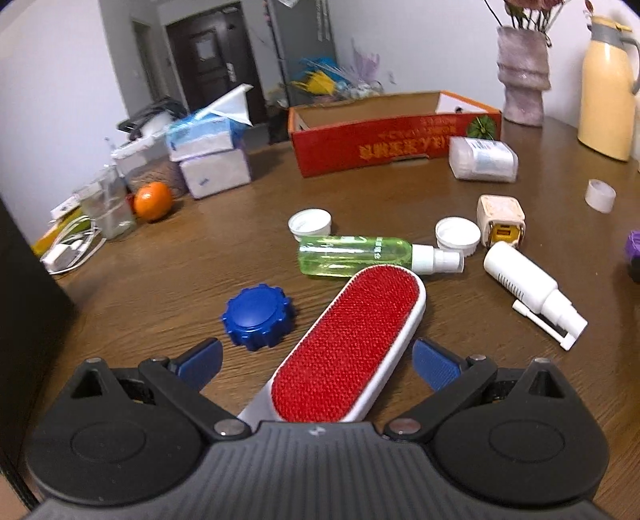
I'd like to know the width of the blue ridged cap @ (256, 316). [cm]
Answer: Around 5.4 cm, I'd say.
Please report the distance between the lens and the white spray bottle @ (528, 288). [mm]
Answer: I'd estimate 173 mm.
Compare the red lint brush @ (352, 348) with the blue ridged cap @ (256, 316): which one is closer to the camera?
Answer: The red lint brush is closer.
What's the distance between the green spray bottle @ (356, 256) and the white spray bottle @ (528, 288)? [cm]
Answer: I'd say 13.2 cm.
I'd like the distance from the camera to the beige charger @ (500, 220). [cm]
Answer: Maybe 21.9 cm.
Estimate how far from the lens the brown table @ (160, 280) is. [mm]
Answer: It's about 296 mm away.
